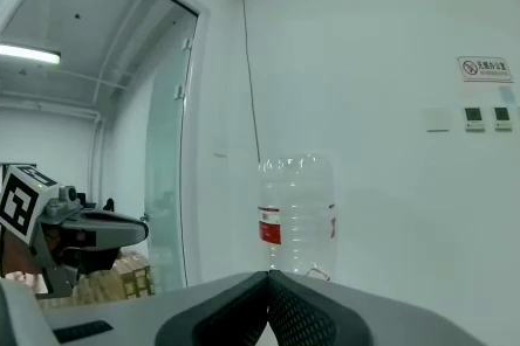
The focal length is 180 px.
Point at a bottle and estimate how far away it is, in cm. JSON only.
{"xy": [296, 186], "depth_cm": 46.9}
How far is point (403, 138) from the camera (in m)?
0.56
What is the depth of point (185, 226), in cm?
78.1
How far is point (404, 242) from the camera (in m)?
0.55
